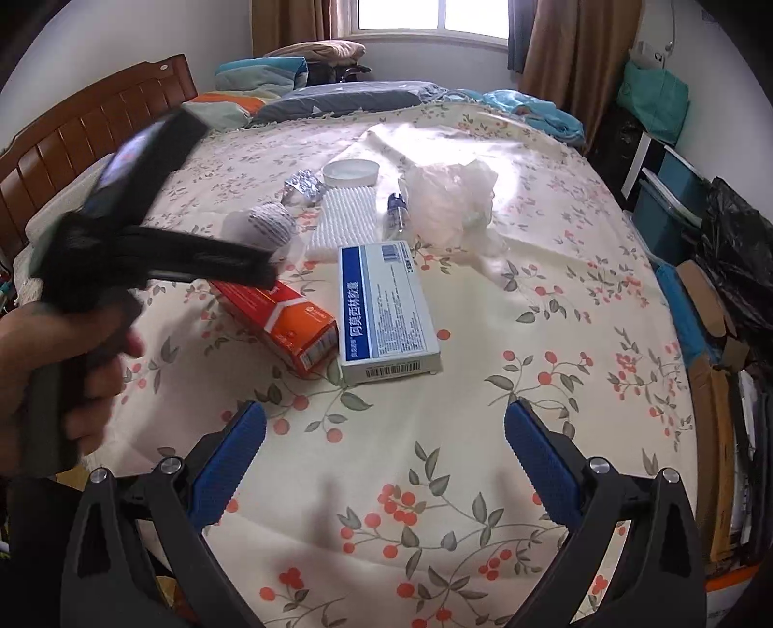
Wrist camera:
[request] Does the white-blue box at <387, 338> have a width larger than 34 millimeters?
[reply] yes
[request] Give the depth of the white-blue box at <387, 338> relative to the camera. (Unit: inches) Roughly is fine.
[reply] Its depth is about 8 inches.
